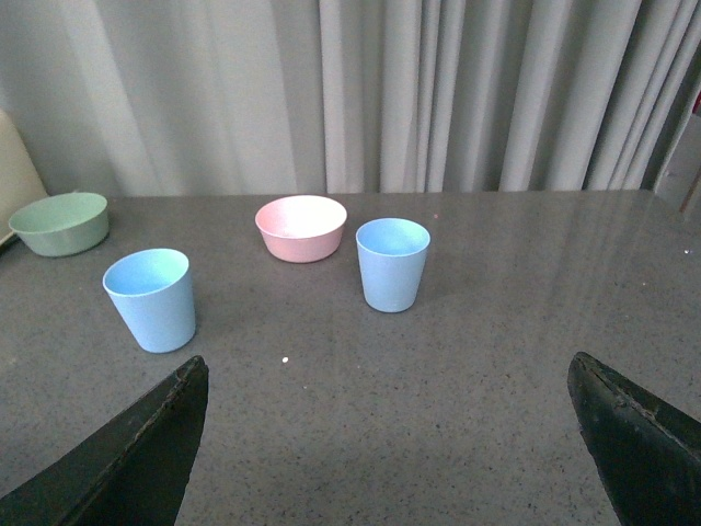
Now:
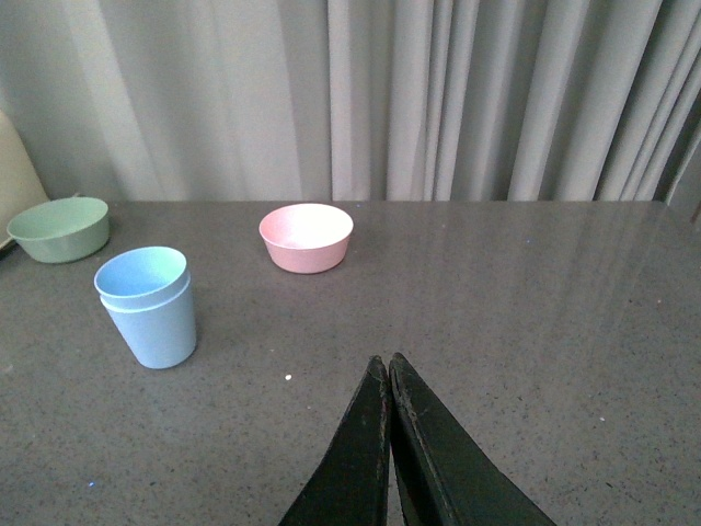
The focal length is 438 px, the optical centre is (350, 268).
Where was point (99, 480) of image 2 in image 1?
hidden
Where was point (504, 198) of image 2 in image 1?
[495, 187]
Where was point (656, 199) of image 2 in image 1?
[644, 188]
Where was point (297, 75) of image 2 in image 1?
[290, 70]
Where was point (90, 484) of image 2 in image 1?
hidden
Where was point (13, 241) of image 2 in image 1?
[15, 235]
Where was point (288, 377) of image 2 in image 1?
[285, 360]
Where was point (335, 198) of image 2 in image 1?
[330, 190]
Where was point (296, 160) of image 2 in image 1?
[291, 154]
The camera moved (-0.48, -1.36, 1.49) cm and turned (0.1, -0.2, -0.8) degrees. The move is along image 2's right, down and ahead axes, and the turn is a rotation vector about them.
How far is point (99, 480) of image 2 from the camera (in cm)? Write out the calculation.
Match in image 1: hidden, so can't triangulate
Depth by eye ≈ 32.1 cm
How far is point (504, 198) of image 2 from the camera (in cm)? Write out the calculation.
Match in image 1: (495, 187)
Lens distortion: small
Without the rotation = (495, 187) rotated by (-0.1, 0.2, 0.8) degrees = (498, 190)
Parallax in y = 190 - 198 = -8 px, too small to triangulate
Depth by eye ≈ 75.7 cm
